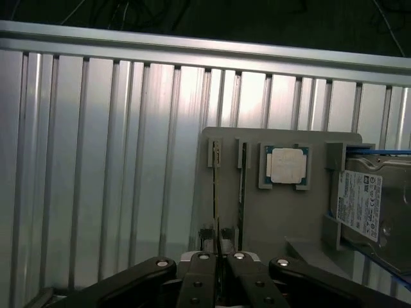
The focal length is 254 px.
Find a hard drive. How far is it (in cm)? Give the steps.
Pixel: (366, 205)
Opposite edges: (370, 155), (370, 257)
Apparent span = 257 − 155 = 102 px
Actual span ≈ 9.9 cm
Depth = focal length × actual span / apparent span = 254 × 9.9 / 102 = 24.7 cm
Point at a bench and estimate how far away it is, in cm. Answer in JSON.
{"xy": [96, 160], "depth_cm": 32.8}
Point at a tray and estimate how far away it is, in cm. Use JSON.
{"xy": [283, 218], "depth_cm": 32.3}
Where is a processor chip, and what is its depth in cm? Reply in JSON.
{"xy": [285, 165], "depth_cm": 30.9}
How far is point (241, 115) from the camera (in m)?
0.327
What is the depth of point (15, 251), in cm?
32.8
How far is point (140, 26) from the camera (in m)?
1.107
